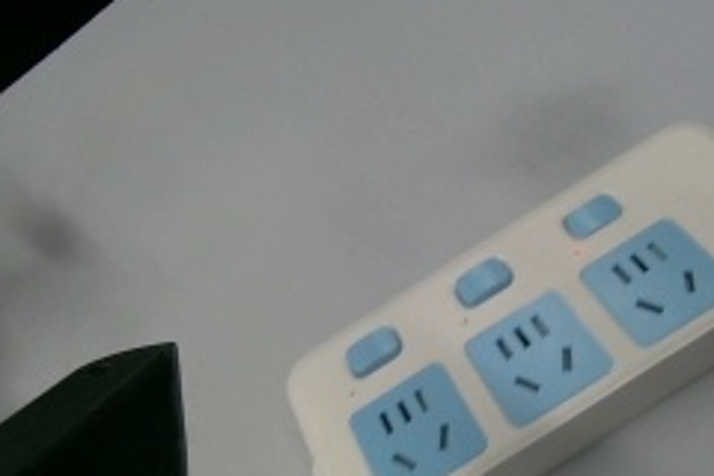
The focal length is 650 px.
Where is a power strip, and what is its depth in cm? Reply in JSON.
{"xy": [661, 263], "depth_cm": 19.0}
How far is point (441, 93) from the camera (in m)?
0.31
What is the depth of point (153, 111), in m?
0.39
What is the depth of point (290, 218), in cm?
30.1
